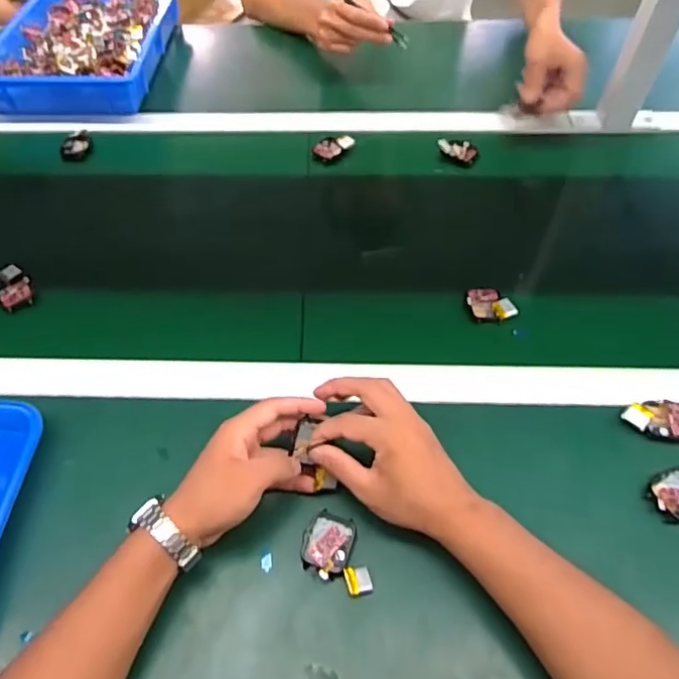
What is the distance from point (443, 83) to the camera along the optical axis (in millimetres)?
1108

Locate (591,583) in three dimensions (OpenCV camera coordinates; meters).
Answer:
(0.171, 0.166, 0.410)

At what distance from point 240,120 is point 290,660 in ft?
2.262

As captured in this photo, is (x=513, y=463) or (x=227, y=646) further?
(x=513, y=463)

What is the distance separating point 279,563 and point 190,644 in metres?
0.085

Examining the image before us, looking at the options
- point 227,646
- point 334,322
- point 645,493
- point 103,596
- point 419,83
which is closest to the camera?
point 103,596

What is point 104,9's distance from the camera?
3.073 ft

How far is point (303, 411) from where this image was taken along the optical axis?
1.555 feet

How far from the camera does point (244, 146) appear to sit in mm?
793

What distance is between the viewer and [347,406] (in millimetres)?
499

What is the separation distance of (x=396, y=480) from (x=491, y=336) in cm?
23.9

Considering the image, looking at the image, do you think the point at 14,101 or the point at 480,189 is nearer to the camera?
the point at 14,101

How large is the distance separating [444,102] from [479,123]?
1.329 feet

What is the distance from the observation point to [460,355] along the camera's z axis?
618 mm

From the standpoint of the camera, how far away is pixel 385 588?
0.449 metres

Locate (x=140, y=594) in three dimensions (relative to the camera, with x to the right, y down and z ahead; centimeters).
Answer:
(-13.8, 17.6, 39.6)

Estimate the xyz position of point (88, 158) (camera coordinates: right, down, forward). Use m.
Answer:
(-0.341, -0.245, 0.748)

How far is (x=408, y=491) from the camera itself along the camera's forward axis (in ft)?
1.408

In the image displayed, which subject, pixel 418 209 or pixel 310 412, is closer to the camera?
pixel 310 412

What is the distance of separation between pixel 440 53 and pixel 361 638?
1.019 meters

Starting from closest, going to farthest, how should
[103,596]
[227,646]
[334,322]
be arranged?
[103,596]
[227,646]
[334,322]

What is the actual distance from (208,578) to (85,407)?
199mm

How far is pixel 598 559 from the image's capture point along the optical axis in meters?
0.486
